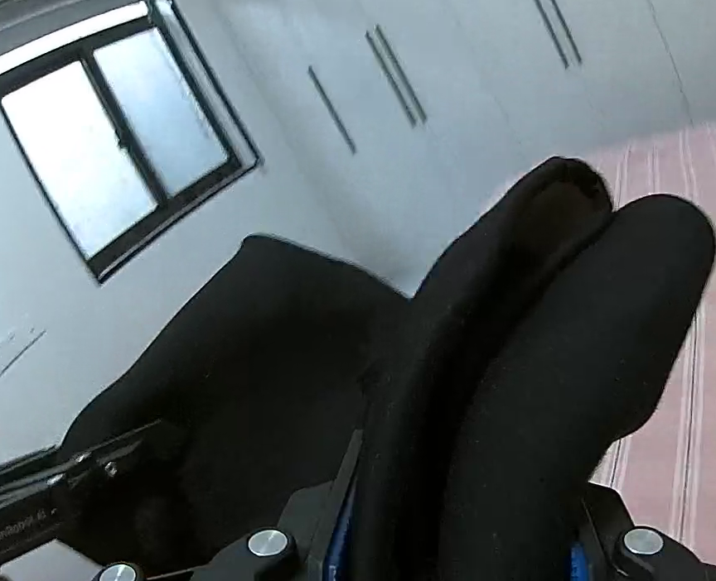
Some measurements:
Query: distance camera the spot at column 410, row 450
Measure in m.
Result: roughly 0.09 m
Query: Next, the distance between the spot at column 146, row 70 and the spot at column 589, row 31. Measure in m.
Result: roughly 2.19 m
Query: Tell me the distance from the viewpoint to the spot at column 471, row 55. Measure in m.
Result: roughly 2.04 m
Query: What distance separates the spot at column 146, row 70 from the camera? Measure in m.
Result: roughly 2.43 m
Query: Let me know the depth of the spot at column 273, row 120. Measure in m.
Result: roughly 2.82 m
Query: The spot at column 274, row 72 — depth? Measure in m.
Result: roughly 2.64 m
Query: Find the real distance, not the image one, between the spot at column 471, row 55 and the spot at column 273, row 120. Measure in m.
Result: roughly 1.24 m
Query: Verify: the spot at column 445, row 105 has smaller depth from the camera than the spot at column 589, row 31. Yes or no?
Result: no
